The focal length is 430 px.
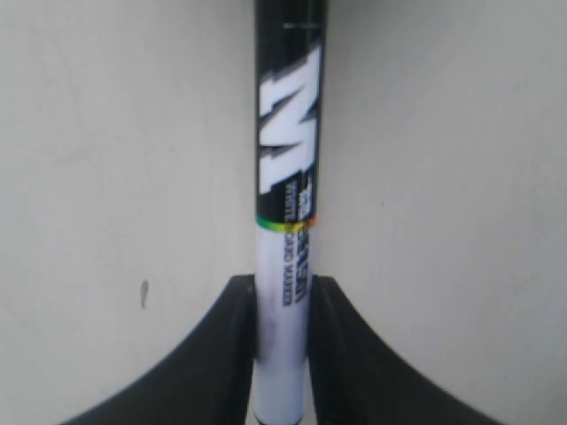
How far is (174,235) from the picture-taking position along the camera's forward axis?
14.5 centimetres

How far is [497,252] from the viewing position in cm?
16.1

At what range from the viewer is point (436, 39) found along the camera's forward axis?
0.120 m

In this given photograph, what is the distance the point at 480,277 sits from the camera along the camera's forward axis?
0.548ft

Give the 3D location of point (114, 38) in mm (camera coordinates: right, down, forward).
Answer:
(-42, -39, 112)

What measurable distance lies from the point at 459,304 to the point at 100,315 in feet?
0.450

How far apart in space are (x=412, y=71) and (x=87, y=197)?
0.104 m

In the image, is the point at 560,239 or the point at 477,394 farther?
the point at 477,394

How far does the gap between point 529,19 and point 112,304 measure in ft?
0.524

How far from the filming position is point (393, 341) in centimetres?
18.1

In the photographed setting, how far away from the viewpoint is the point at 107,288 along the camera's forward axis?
0.507 ft

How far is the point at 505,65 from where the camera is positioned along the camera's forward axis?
0.411 ft

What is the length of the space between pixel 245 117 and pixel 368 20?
4.2 cm

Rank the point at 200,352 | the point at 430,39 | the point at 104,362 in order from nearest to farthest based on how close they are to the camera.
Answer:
the point at 200,352
the point at 430,39
the point at 104,362

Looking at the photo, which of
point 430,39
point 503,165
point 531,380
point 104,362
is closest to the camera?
point 430,39

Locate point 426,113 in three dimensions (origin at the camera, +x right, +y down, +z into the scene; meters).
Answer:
(0.043, -0.024, 0.131)

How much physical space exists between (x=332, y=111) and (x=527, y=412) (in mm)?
192

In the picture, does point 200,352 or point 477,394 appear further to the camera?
point 477,394

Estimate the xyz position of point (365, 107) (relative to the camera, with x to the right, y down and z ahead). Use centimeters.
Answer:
(2.4, -2.5, 12.8)

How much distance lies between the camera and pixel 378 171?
14.0cm

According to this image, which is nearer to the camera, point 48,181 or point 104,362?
point 48,181

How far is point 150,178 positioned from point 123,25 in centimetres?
4.4

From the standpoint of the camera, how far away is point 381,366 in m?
0.073
